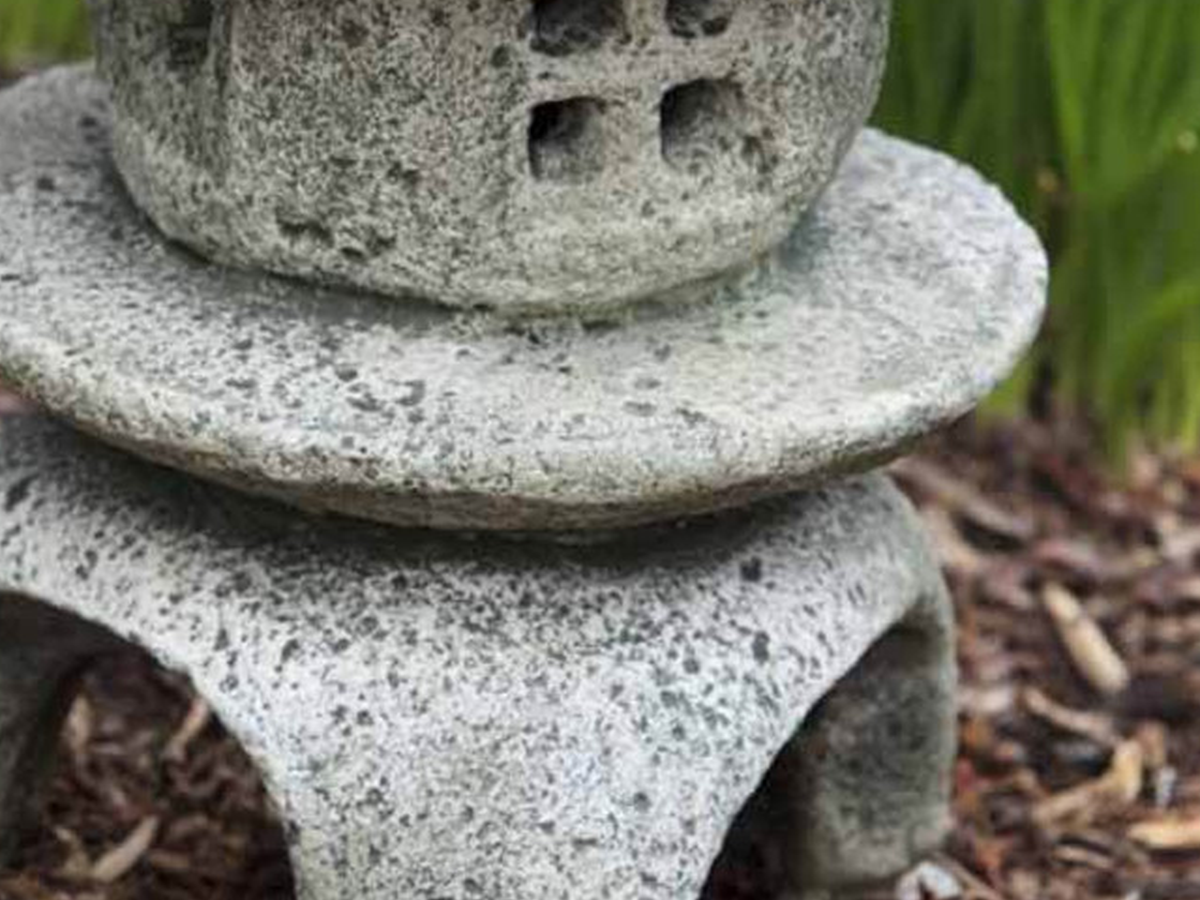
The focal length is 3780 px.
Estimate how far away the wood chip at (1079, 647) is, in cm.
333.8
